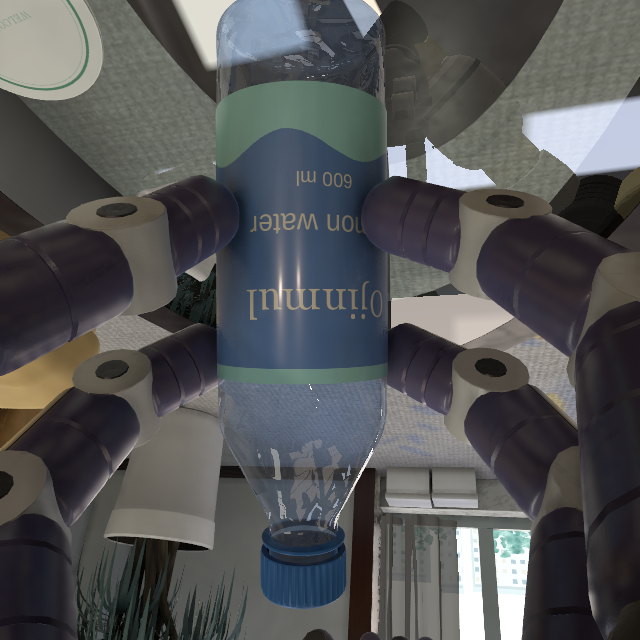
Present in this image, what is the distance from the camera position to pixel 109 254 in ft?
0.439

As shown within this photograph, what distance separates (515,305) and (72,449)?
129 mm

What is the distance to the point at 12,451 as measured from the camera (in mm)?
149

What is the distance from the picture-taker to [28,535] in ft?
0.418

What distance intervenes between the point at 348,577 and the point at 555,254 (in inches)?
115.69

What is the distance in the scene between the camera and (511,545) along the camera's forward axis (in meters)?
39.180

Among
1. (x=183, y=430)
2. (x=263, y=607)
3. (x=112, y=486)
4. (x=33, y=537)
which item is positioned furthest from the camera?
(x=112, y=486)

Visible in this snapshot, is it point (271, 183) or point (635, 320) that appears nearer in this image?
point (635, 320)

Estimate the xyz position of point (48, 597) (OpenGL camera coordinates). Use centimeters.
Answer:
(-5.9, -6.0, -11.7)

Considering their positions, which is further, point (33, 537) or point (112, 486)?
point (112, 486)

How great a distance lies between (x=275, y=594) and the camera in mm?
197

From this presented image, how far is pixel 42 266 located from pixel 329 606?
296.1cm

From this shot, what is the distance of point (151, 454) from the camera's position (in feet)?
7.287

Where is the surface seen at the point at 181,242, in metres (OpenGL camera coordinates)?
(-0.040, 0.022, -0.155)

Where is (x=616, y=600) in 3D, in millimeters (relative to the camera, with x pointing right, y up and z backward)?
(36, -34, -65)

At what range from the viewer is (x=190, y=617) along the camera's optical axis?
2.217 meters

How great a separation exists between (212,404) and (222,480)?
1.063 metres

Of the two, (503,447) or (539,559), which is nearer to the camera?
(539,559)

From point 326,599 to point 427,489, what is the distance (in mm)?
2799

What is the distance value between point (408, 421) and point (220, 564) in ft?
4.716

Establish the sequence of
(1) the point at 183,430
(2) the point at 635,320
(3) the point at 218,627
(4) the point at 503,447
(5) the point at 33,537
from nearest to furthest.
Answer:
1. (2) the point at 635,320
2. (5) the point at 33,537
3. (4) the point at 503,447
4. (3) the point at 218,627
5. (1) the point at 183,430

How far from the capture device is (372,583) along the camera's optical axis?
2698 mm

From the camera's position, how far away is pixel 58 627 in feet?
0.378
